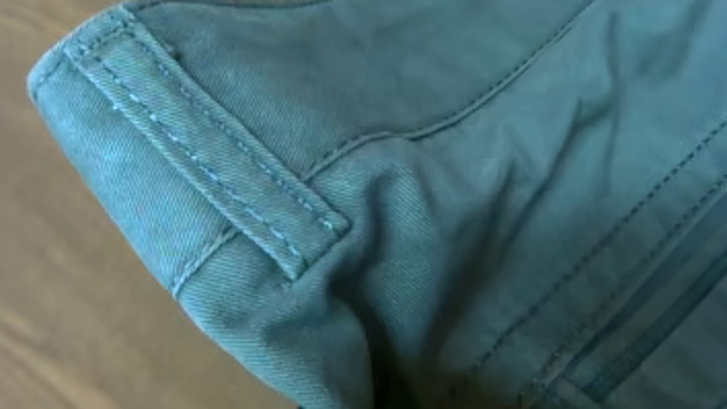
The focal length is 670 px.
Prompt: Please determine how far apart point x=506, y=280 and point x=534, y=165 are. [centimetres]
Response: 3.8

Prompt: Is the separation between point x=691, y=155 and the camera under 30 cm? Return a boolean.
Response: true

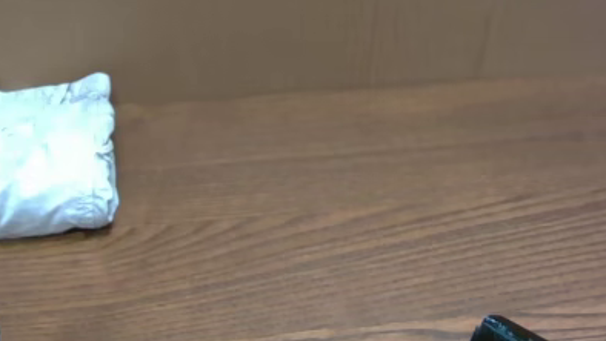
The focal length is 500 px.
Prompt: Please determine how far apart point x=36, y=318 and point x=506, y=312 are. [centimetres]
Response: 30.1

Prompt: Is the separation between point x=2, y=23 and the camera under 100 cm? Return a boolean.
Response: true

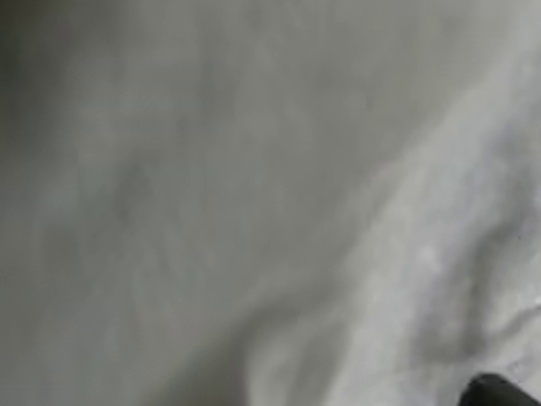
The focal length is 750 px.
Prompt: Please determine how far apart point x=106, y=83 and point x=195, y=125 are. [centimetres]
Response: 1.8

Prompt: Is the separation between point x=106, y=83 and the camera under 7 cm? Return a boolean.
Response: false

